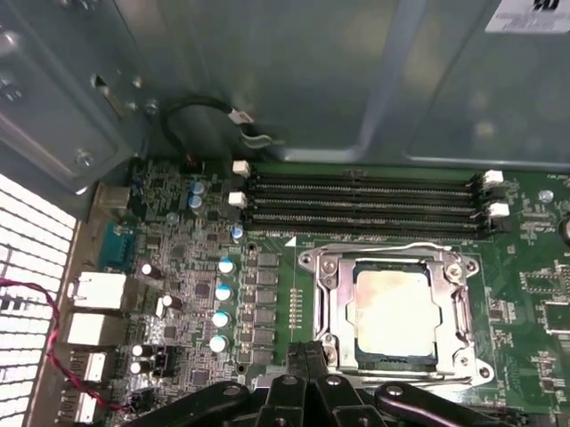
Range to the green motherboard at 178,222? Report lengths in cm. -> Around 21 centimetres.
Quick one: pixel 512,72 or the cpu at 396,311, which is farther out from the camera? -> The cpu at 396,311.
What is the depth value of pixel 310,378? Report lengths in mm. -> Around 119 millimetres.
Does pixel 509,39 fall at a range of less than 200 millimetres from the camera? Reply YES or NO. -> YES.
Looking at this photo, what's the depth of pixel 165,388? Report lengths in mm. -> Around 182 millimetres.
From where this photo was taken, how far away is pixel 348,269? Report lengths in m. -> Around 0.19 metres.
